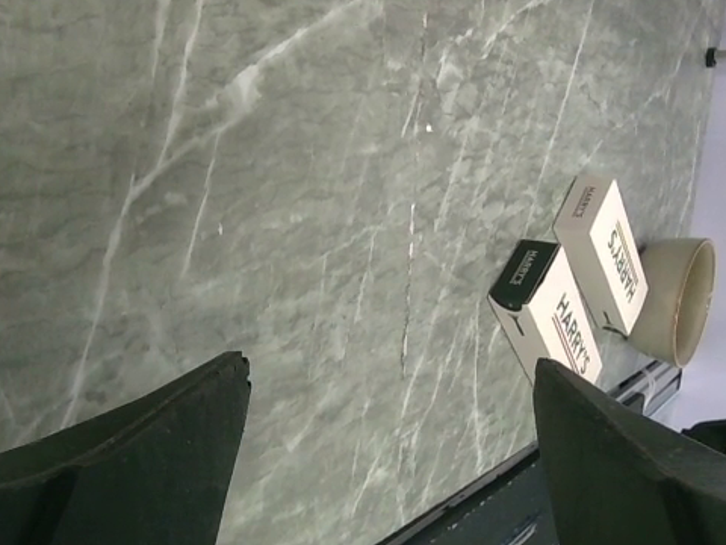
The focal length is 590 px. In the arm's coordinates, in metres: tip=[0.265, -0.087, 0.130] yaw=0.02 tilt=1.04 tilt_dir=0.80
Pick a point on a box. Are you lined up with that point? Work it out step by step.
Box: at (534, 295)
Going straight down, the gripper lands at: (150, 296)
Gap right in the image ≈ 0.249 m
Gap up in the image ≈ -0.038 m
Image right, in the arm's axes = (cos(yaw), sin(yaw)) = (cos(0.02), sin(0.02)) = (1.000, 0.020)
Image up, in the arm's axes = (-sin(yaw), cos(yaw)) = (-0.020, 1.000)
Move = gap right * image right + gap up * image up = 0.249 * (1.000, 0.020) + (-0.038) * (-0.020, 1.000) = (0.250, -0.033) m
Target = tip + move = (0.265, -0.087) + (0.250, -0.033) = (0.515, -0.120) m
Length of the move = sqrt(0.250^2 + (-0.033)^2) = 0.252 m
Lined up (within 0.02 m)? 0.252 >= 0.02, so no
